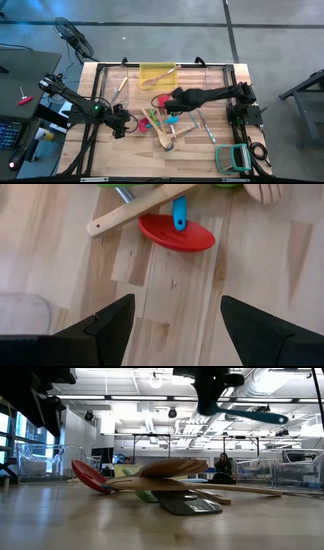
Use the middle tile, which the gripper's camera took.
The forward distance from the fingertips along the gripper's pointing direction to the red spoon at column 176, row 232 is 12.1 centimetres.
In the gripper's camera frame, the direction toward the red spoon at column 176, row 232 is up.
